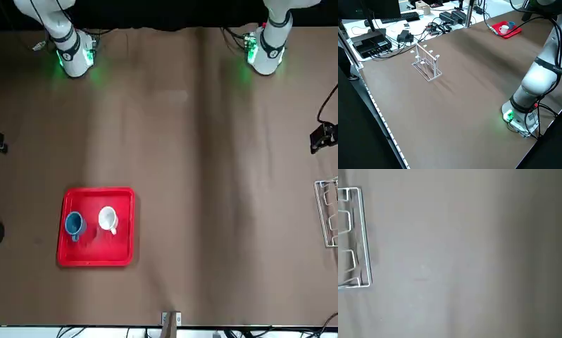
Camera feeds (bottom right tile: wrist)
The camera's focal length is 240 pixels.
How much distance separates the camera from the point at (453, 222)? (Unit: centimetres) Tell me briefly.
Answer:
Relative to the camera, the point at (453, 222) sits at a depth of 56.3 cm.
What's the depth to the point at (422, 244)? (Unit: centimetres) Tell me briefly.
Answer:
The range from the camera to the point at (422, 244) is 57.3 cm.
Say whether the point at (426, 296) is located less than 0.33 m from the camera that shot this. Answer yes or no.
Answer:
no
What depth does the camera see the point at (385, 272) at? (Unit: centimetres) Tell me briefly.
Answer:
The camera sees the point at (385, 272) at a depth of 58.6 cm.
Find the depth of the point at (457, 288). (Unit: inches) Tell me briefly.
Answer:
From the viewpoint of this photo, the point at (457, 288) is 22.7 in away.
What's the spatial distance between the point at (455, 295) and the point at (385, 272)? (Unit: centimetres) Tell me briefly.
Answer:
Measured point to point, the point at (455, 295) and the point at (385, 272) are 17.7 cm apart.
